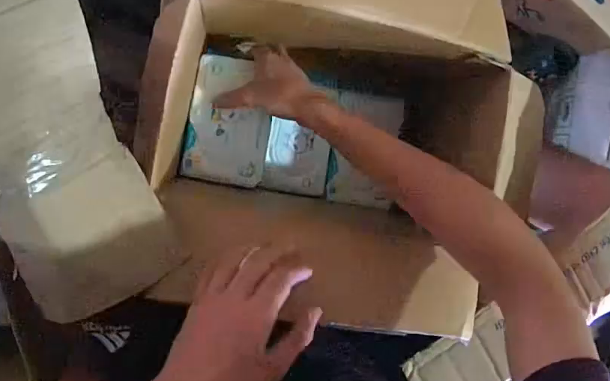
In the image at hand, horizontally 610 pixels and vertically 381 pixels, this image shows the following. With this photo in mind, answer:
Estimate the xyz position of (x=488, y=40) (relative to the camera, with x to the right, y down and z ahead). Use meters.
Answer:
(0.200, -0.152, 0.443)

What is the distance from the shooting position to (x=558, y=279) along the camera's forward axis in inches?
13.10

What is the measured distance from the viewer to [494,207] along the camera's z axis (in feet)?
1.240

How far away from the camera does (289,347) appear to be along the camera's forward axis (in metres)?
0.328

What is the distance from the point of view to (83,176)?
0.322 meters

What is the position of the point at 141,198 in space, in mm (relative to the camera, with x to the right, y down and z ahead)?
(-132, 8, 357)

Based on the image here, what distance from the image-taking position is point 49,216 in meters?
0.305

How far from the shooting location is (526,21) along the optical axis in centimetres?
71.6

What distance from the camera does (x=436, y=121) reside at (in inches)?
22.30

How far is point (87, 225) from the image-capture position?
1.054 feet

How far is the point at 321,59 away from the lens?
0.600m
